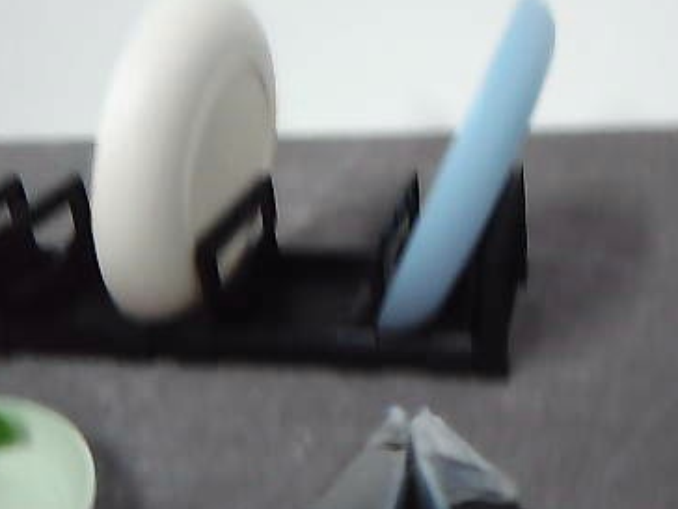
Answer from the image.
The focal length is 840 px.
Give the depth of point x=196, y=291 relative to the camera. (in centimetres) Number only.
47.8
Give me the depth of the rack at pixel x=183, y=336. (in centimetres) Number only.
48.4
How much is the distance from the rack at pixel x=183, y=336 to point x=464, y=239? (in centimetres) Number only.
18.6
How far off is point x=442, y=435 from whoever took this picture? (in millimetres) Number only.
121
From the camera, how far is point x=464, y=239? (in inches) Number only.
15.0
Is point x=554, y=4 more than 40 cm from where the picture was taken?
Yes
